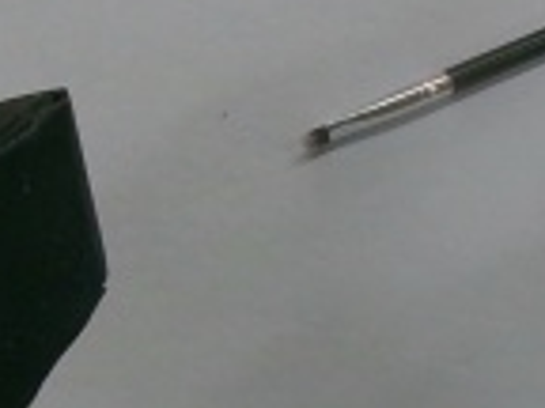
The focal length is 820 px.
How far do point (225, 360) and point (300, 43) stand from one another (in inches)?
3.06

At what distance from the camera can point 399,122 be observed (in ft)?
0.60

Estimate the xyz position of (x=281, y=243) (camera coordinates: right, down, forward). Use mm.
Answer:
(3, 8, 173)

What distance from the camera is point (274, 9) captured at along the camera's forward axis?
20.3cm

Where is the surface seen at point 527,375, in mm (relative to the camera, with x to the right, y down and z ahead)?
(49, 33, 153)

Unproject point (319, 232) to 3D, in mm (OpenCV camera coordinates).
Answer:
(10, 6, 173)

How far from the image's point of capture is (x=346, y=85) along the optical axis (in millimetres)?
190

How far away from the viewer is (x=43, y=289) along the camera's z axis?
0.09 meters

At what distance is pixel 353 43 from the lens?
0.641 ft

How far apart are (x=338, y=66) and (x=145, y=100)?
0.144 feet

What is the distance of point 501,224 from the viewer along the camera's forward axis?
0.553 feet

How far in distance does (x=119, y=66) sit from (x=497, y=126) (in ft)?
0.29

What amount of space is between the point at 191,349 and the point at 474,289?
0.06 meters

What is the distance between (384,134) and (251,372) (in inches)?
2.35

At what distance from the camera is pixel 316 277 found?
0.17 metres

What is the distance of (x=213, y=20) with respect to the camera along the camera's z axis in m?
0.20

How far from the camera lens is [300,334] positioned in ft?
0.54

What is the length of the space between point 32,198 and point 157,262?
0.293 ft
